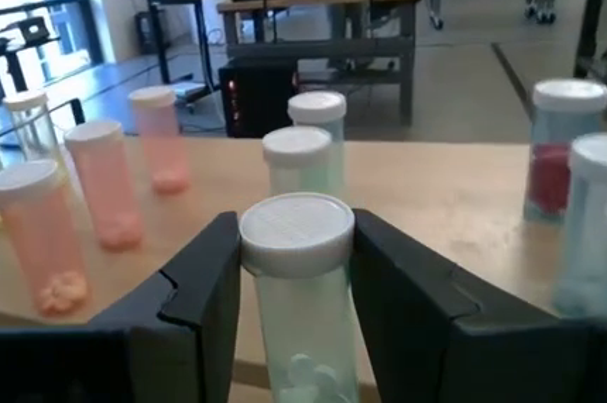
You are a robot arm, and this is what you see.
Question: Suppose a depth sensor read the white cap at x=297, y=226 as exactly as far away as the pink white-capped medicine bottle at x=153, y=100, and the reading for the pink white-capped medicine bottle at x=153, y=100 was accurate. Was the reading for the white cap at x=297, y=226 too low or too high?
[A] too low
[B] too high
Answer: [B] too high

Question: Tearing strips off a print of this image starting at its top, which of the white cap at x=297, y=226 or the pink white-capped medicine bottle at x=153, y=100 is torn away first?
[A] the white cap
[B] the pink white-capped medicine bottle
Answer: [B] the pink white-capped medicine bottle

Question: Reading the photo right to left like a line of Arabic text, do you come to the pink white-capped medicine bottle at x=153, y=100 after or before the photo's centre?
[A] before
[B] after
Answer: [B] after

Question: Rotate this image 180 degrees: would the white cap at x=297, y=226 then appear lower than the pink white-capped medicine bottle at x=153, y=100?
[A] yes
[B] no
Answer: [B] no

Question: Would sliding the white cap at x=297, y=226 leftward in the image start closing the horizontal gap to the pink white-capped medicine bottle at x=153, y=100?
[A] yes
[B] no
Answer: [A] yes

